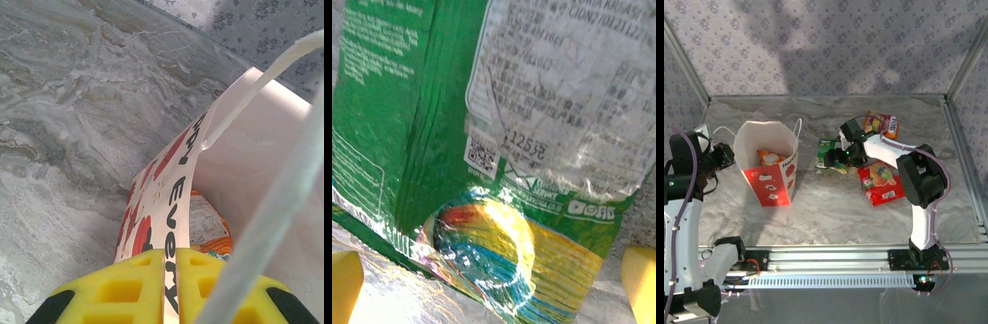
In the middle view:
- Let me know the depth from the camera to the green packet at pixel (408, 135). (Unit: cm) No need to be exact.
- About 8 cm.
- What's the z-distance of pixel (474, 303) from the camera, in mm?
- About 130 mm.
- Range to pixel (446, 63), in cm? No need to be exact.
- About 7 cm.
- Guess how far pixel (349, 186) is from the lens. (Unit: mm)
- About 99 mm.
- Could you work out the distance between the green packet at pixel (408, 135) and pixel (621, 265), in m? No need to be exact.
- About 0.09 m.
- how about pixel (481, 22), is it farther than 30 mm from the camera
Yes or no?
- Yes.
